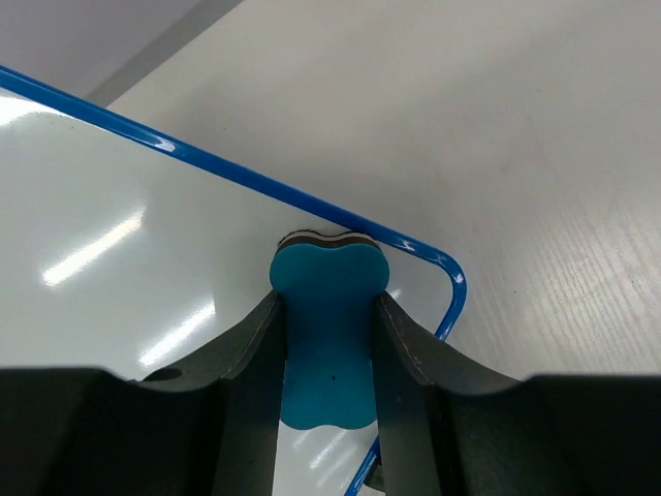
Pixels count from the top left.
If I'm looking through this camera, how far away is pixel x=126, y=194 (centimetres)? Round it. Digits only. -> 13
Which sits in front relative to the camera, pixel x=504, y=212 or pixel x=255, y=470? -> pixel x=255, y=470
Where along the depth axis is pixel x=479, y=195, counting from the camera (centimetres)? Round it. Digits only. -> 19
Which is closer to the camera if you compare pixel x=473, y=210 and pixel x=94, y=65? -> pixel x=473, y=210
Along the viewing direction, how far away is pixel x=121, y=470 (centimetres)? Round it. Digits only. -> 4
